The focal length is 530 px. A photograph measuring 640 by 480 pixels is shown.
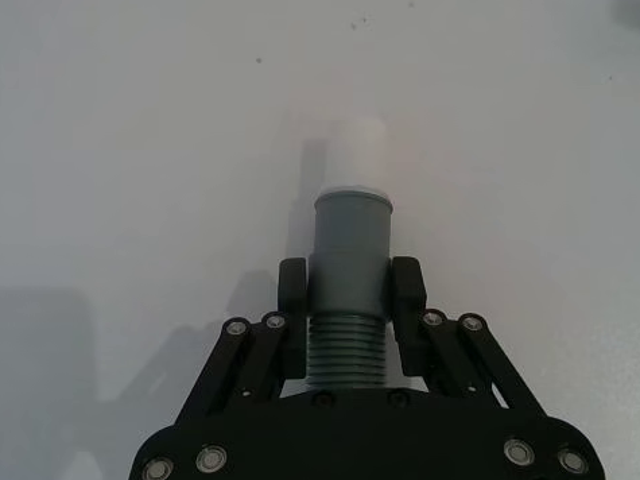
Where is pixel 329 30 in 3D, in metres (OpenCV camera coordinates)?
(0.004, -0.087, 0.217)

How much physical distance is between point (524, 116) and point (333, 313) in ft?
0.381

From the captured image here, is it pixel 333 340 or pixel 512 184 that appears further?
pixel 512 184

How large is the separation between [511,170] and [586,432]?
9.5 centimetres

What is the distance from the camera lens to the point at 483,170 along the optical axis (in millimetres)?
200

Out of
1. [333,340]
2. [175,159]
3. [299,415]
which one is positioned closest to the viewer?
[299,415]

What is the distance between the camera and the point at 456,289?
18.6cm

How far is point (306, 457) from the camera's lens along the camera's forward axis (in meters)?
0.100

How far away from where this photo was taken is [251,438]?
10.4cm

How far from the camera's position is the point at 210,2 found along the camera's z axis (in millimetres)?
219

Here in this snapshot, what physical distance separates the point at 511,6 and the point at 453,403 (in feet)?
0.613

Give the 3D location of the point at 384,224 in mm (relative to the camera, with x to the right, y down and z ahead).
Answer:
(21, -5, 172)

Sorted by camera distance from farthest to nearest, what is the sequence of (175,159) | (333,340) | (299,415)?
1. (175,159)
2. (333,340)
3. (299,415)

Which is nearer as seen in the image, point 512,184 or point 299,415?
point 299,415

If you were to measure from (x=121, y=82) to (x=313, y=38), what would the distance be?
0.078 metres

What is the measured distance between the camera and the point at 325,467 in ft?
0.322

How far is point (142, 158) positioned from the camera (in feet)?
0.645

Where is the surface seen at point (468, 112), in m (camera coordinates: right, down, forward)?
(0.059, -0.051, 0.208)

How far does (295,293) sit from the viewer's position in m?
0.157

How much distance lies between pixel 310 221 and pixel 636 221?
12.3cm

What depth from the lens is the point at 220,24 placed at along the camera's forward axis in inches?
8.49

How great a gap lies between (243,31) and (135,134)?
61 mm

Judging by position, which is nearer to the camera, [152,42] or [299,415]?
[299,415]
